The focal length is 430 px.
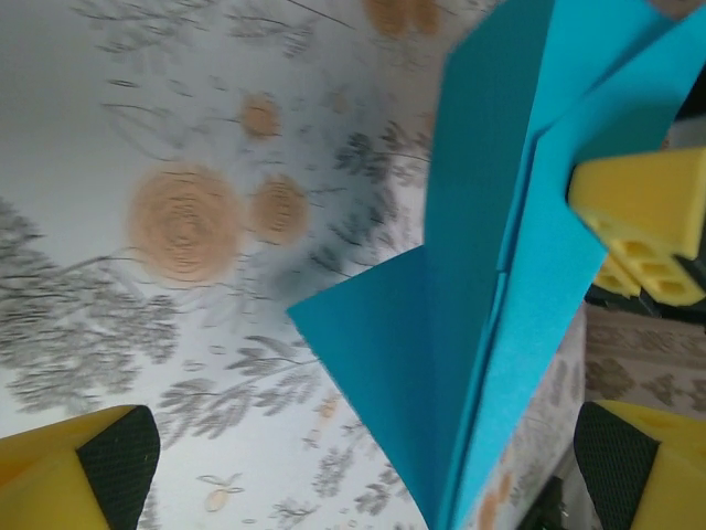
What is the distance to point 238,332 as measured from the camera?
169 mm

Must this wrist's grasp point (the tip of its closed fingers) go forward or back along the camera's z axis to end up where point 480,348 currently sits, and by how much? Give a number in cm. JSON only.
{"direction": "forward", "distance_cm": 3.8}

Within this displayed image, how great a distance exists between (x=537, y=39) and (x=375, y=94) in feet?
0.352

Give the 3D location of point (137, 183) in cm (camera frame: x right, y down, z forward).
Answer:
(-7.0, -2.6, 13.7)

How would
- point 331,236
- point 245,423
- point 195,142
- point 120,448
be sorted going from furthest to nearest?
point 331,236 > point 245,423 > point 195,142 > point 120,448

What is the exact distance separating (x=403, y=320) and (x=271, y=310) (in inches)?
2.22

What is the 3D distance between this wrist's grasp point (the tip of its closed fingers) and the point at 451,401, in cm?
5.5

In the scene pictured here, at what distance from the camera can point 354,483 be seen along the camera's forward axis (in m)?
0.228

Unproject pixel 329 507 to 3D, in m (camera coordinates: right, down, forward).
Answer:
(-0.014, 0.120, 0.213)

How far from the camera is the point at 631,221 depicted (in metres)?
0.128

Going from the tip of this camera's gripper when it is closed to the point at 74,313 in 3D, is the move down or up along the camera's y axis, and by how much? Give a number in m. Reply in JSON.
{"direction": "up", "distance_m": 0.021}

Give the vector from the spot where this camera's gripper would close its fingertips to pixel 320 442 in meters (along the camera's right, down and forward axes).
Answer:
(-0.019, 0.051, 0.113)

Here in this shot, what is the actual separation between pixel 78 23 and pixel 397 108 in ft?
0.530

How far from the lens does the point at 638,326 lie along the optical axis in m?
0.638

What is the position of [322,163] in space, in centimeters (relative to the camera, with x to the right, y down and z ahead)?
(-1.6, -4.7, 20.1)

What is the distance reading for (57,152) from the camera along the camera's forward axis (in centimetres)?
12.0

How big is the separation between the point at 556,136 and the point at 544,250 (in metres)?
0.035

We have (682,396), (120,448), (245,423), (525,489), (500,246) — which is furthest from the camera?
(682,396)

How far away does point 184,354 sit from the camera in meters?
0.151

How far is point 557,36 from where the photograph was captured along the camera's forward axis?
13.2 cm

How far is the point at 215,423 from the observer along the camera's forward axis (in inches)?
6.37

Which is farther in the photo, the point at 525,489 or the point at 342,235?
the point at 525,489

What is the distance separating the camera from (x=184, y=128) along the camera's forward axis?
14.8 centimetres

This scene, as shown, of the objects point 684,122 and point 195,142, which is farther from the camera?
point 684,122

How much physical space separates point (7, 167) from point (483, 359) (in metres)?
0.143

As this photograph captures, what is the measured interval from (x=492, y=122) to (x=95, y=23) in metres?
0.130

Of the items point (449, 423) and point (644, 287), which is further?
point (644, 287)
